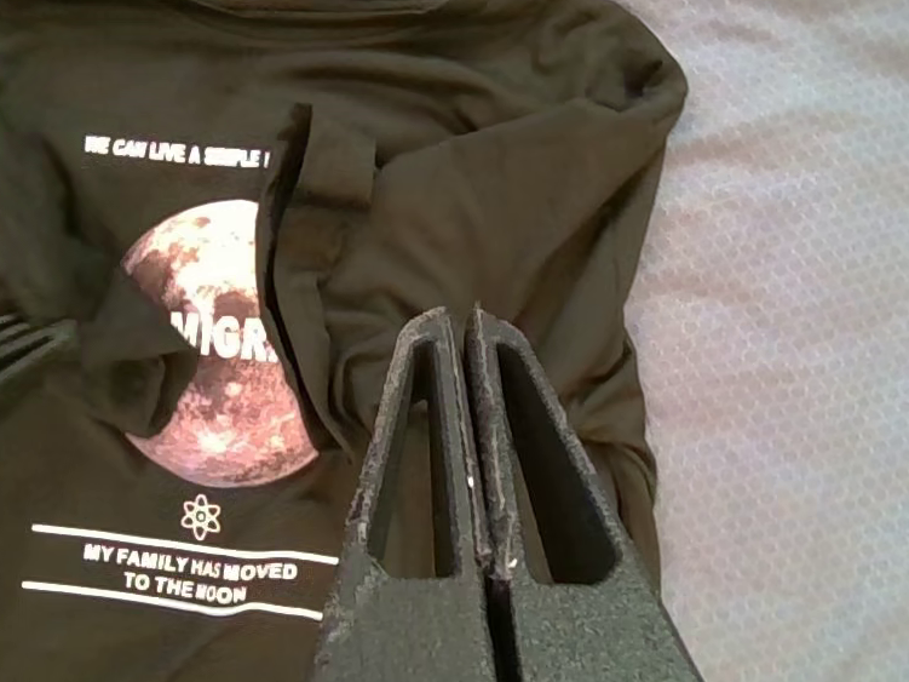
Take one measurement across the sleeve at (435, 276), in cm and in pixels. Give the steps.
Physical size ≈ 16.7 cm
Endpoints: (269, 266), (629, 288)
Size in pixels = √((629 − 269)² + (288 − 266)²) = 361 px
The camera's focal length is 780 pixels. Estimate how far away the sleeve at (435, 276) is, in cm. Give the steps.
Distance = focal length × physical size ÷ size in pixels = 780 × 16.7 ÷ 361 = 36.1 cm
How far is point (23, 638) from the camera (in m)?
0.365
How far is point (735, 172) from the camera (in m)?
0.380
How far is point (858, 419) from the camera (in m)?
0.372
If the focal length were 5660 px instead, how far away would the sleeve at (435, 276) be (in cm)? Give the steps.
Distance = focal length × physical size ÷ size in pixels = 5660 × 16.7 ÷ 361 = 261.8 cm
